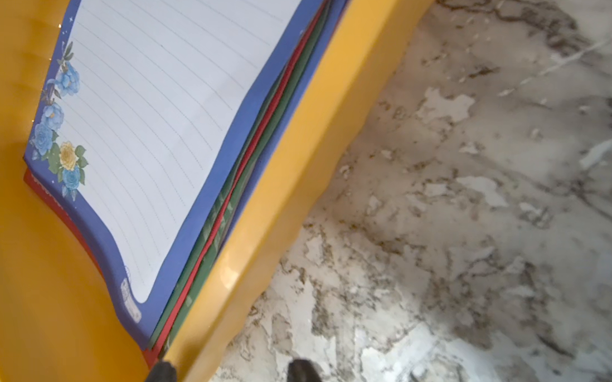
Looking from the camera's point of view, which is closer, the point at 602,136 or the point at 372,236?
the point at 602,136

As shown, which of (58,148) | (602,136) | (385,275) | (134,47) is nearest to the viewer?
(602,136)

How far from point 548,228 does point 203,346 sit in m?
0.10

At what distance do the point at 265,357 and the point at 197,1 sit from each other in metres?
0.15

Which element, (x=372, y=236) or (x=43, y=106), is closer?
(x=372, y=236)

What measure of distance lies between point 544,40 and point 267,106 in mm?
88

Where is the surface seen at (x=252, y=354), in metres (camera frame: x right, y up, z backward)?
(-0.025, -0.069, -0.172)

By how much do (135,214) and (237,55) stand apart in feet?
0.30

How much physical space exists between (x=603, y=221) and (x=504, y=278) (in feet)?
0.09

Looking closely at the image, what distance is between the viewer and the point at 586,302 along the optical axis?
12.7cm

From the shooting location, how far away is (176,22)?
16.3 centimetres

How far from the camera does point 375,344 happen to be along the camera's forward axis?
0.494 ft

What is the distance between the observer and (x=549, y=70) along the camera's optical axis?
12.9 cm

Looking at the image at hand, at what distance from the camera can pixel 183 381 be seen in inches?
3.92

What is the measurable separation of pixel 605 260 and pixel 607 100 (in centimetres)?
4.1

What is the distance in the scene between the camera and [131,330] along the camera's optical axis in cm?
18.2

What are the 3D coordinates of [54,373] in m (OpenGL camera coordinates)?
(-0.113, -0.077, -0.151)

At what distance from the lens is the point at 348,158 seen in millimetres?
153

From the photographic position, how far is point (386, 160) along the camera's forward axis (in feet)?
0.48

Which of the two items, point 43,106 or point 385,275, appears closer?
point 385,275

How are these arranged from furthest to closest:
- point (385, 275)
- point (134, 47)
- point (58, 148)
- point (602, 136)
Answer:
1. point (58, 148)
2. point (134, 47)
3. point (385, 275)
4. point (602, 136)

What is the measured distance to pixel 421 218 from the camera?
0.14m

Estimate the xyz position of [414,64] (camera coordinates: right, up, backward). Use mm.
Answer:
(37, 42, -143)
